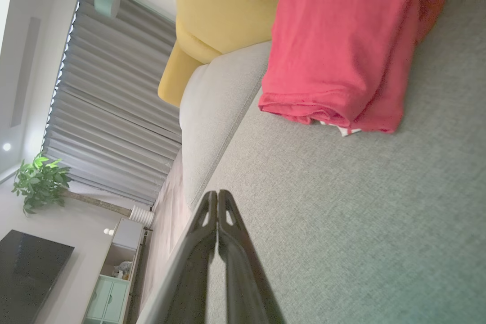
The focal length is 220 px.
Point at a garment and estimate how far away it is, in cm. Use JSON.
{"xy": [341, 63], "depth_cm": 14.7}
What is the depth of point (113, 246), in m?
2.665
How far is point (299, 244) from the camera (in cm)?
17.1
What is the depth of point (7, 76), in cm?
252.5
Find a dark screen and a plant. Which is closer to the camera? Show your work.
Dark screen: at (8, 279), depth ≈ 197.9 cm
Plant: at (40, 182), depth ≈ 280.1 cm
Depths: 197.9 < 280.1
Answer: dark screen
